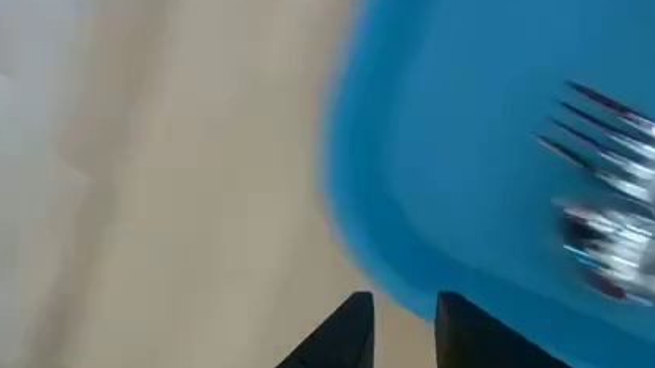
[request] How far should I advance the hand so its fingertips are level with the spoon at <627, 248>? I need it in mm.
[reply] around 82 mm
[request] does the gripper need to shift right to line up with the fork at <633, 153>
True or false?
[reply] true
[request] how much up/down does the arm need to go, in the gripper frame, to face the fork at <633, 153> straight on
I need it in mm.
[reply] up: 17 mm
